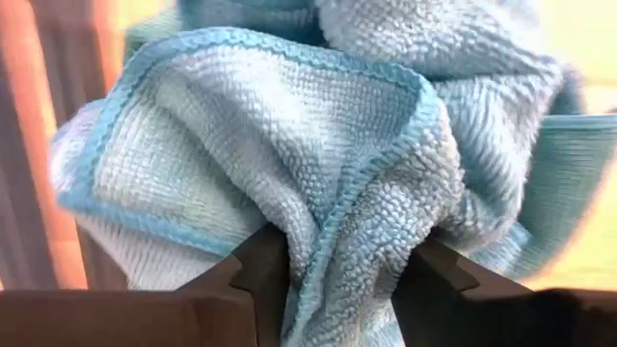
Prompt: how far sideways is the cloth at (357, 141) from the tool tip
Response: 0.3 cm to the right.

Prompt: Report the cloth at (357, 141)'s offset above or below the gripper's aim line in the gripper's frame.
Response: 3.5 cm up.

